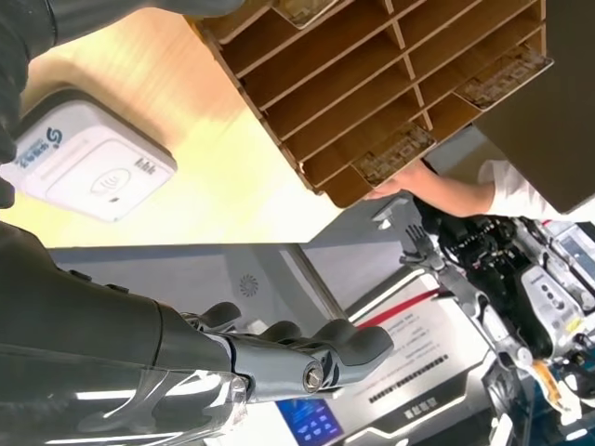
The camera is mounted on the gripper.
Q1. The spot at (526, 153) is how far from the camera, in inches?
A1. 14.0 inches

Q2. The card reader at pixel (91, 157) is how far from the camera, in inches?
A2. 11.2 inches

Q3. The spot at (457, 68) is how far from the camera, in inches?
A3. 11.7 inches

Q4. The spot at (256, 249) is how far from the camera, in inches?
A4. 65.8 inches

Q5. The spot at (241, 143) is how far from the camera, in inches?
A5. 16.7 inches

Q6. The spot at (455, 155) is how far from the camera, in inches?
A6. 121.0 inches

